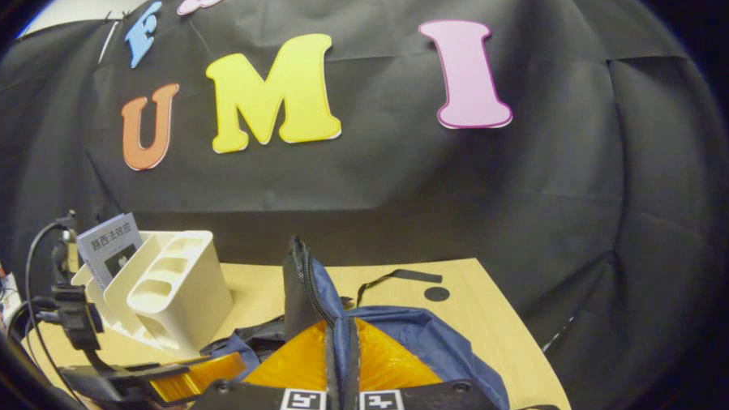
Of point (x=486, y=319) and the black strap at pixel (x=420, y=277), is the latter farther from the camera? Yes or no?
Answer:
Yes.
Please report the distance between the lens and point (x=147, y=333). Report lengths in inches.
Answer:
13.2 in.
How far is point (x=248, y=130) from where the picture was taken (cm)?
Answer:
59.5 cm.
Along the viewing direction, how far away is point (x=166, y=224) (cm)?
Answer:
67.8 cm.
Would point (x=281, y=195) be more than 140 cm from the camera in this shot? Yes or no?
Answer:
No.
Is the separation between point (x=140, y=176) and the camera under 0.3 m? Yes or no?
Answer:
No.
